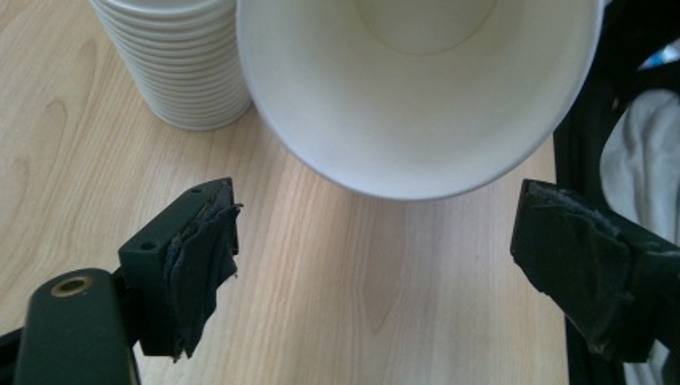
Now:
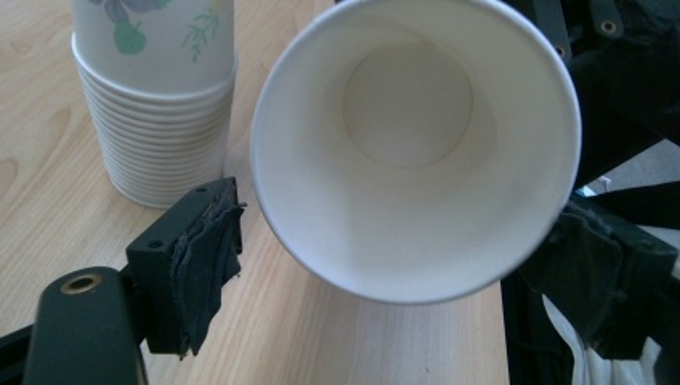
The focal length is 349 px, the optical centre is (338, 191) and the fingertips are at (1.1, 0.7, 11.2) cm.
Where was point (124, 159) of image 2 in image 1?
[155, 85]
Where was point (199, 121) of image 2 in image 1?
[215, 34]
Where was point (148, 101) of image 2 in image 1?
[158, 18]
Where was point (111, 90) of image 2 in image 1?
[121, 11]
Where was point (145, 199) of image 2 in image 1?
[184, 123]
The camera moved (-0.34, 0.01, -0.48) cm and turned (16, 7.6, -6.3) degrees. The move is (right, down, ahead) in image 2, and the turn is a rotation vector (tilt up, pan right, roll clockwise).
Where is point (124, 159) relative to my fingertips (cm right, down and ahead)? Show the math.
In image 1: (155, 85)
Lens distortion: small, but the parallax is too slight for a reliable depth
Depth ~ 18.8 cm
Right of the camera ~ -11.7 cm
Down from the camera ~ -1.8 cm
From the fingertips = (right, down, depth) - fingertips = (-11.7, -1.8, 18.8) - (1.1, 0.7, 11.2) = (-12.8, -2.5, 7.6) cm
Would closing now pinch that exact spot? no
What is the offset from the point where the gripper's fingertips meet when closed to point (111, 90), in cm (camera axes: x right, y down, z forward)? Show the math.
In image 1: (121, 11)
Lens distortion: small
With the camera's turn undone = (121, 11) rotated by (-16, -7.6, 6.3) degrees = (96, 88)
Parallax in x = 96 - 111 = -15 px
Pixels from centre = 96 - 338 = -242 px
Depth = (focal length * move right - pixels from centre * move ahead) / parallax = (349 * (-0.34) - (-242) * (-0.48)) / (-15) = (-118.66 - 116.16) / (-15) = -234.82 / (-15) = 15.7 cm
Right of the camera = (x - centre x) * depth / focal length = (111 - 338) * 15.7 / 349 = -10.2 cm
Down from the camera = (y - centre y) * depth / focal length = (90 - 191) * 15.7 / 349 = -4.5 cm
From the fingertips = (right, down, depth) - fingertips = (-10.2, -4.5, 15.7) - (1.1, 0.7, 11.2) = (-11.3, -5.2, 4.5) cm
Would closing now pinch that exact spot? no
